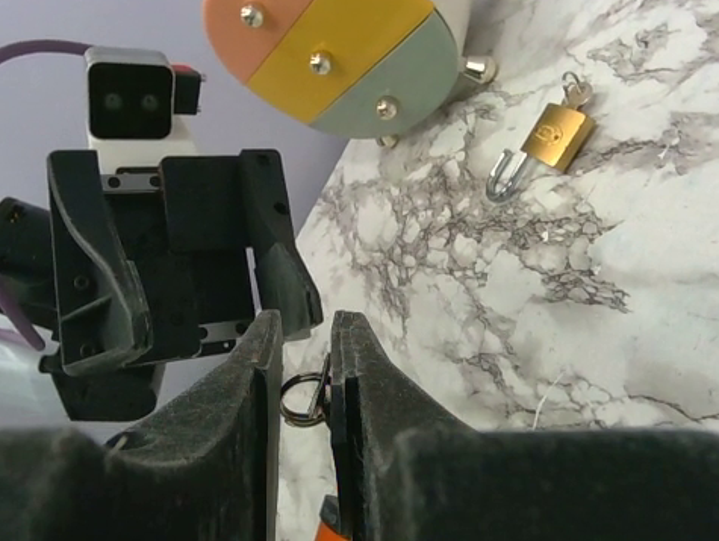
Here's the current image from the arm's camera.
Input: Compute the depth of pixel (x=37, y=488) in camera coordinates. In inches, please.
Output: That's 1.3 in.
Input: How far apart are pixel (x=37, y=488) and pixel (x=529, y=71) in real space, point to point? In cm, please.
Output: Roughly 52.5 cm in a straight line.
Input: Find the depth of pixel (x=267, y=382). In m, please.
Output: About 0.099 m from the camera.
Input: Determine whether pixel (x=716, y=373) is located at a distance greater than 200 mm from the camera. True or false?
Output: True.
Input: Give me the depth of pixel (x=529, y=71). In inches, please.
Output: 19.7 in or so.
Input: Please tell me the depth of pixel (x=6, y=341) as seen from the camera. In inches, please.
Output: About 15.5 in from the camera.
